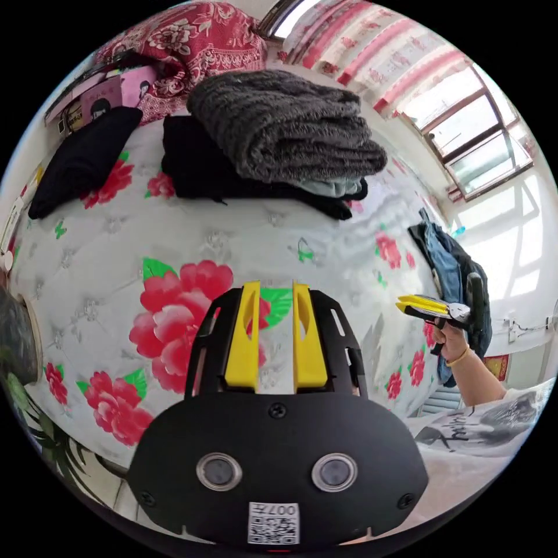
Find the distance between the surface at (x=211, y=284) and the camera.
21.7 cm.
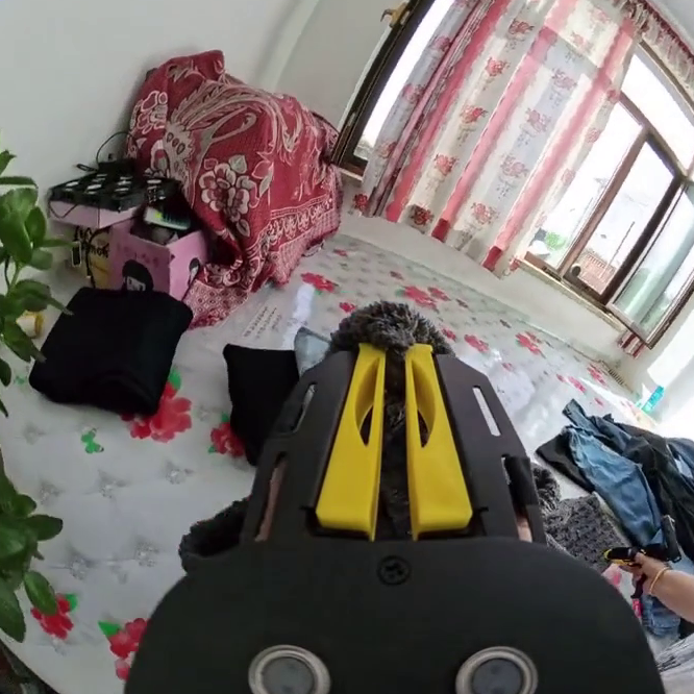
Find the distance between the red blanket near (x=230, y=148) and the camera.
59.5 cm.
